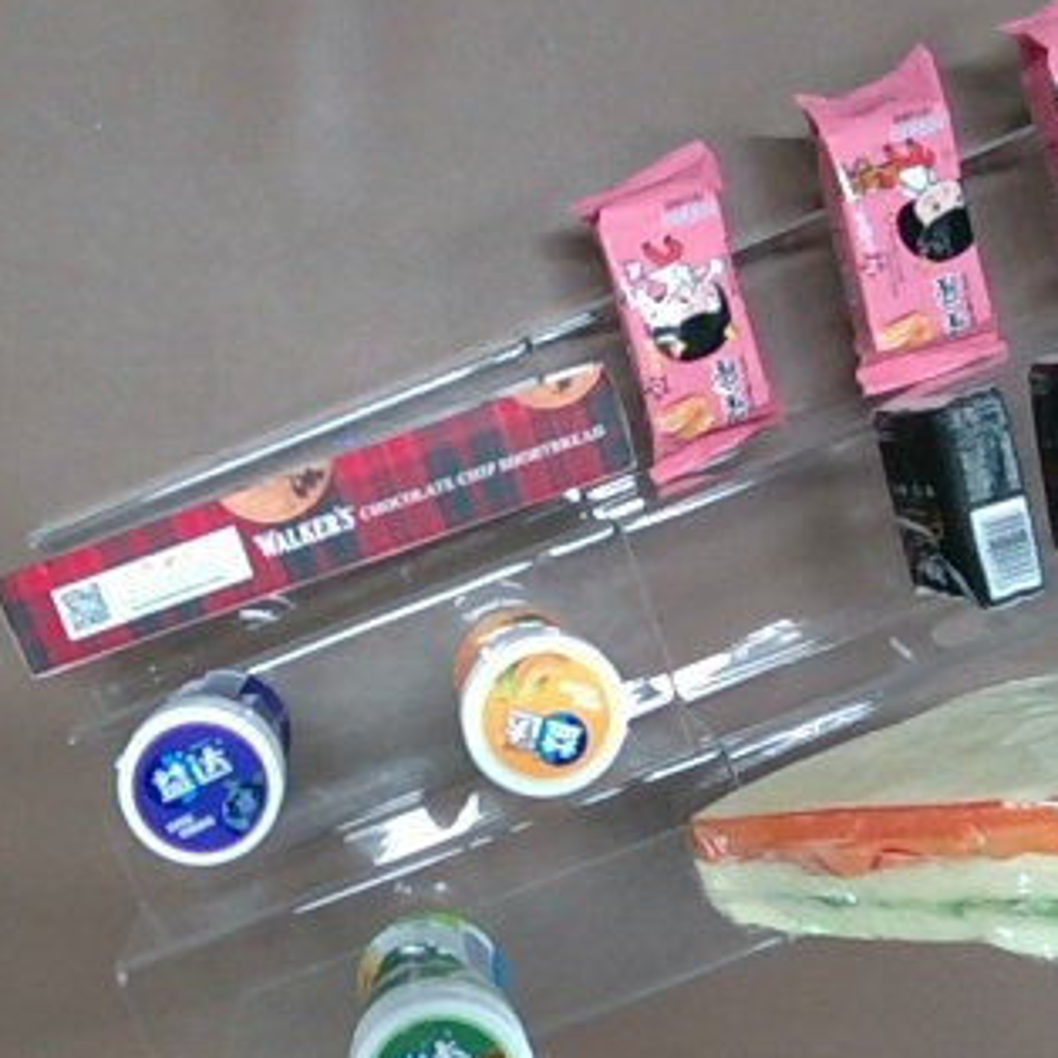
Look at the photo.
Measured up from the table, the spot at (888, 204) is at 7.0 cm.
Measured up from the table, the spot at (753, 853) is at 17.8 cm.
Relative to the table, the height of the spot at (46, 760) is 0.0 cm.
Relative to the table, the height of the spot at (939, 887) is 21.7 cm.
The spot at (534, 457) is 11.3 cm above the table.
